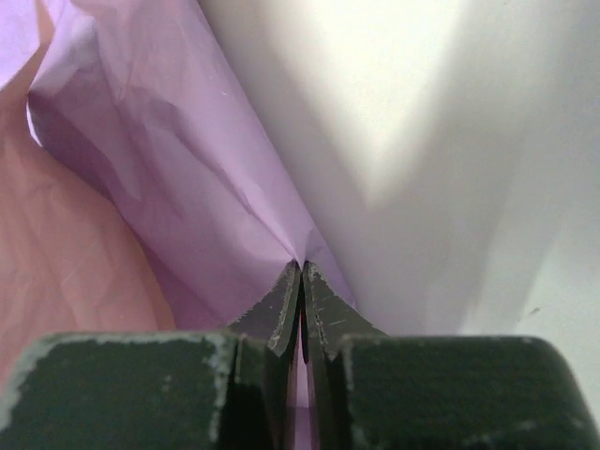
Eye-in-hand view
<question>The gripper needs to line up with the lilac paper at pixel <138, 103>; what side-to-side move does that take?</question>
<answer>Left 2.9 inches</answer>
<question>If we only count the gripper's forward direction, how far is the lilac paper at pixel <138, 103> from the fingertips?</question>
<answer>About 2.7 inches</answer>
